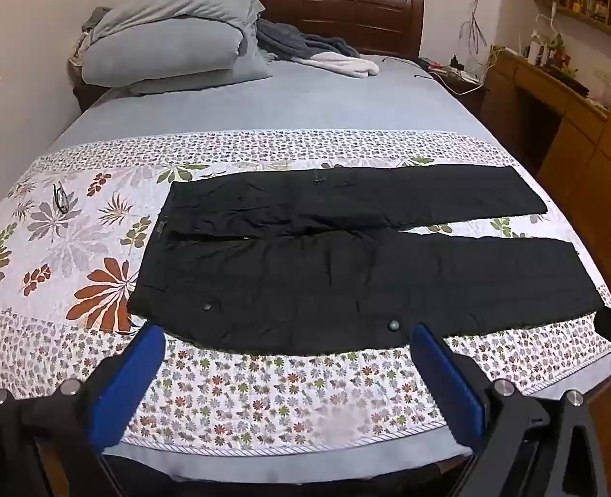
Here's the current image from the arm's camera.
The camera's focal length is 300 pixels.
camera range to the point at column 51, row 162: 66.4 cm.
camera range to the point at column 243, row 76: 106.9 cm.
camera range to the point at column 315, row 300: 43.9 cm.
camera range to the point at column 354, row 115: 92.2 cm.
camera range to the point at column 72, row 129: 82.3 cm.
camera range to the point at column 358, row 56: 128.3 cm.
